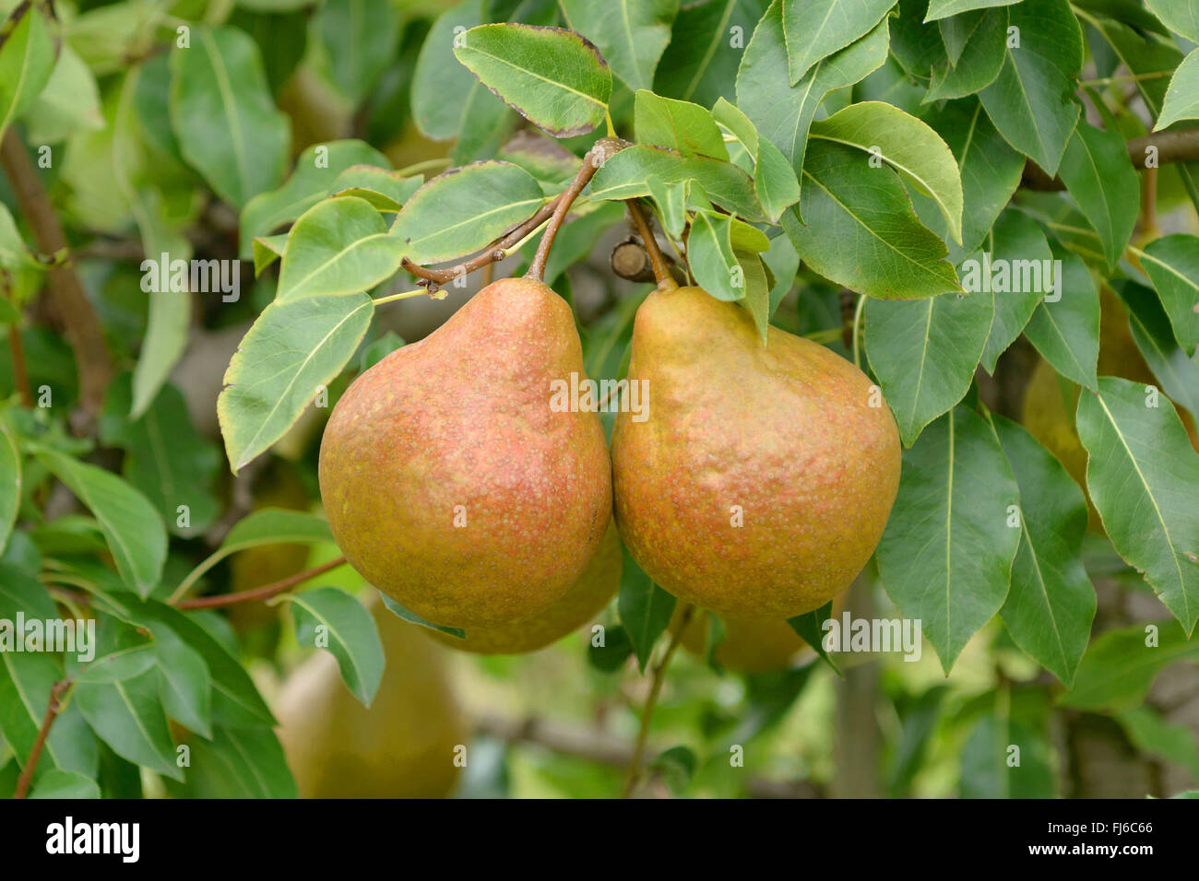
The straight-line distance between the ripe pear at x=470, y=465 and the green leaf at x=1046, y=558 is 17.7 cm.
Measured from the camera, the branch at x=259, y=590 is 56.9 cm away.
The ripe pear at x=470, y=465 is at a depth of 40.0 cm.
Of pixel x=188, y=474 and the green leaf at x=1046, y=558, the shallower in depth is the green leaf at x=1046, y=558.
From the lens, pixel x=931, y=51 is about 45.0 cm away.
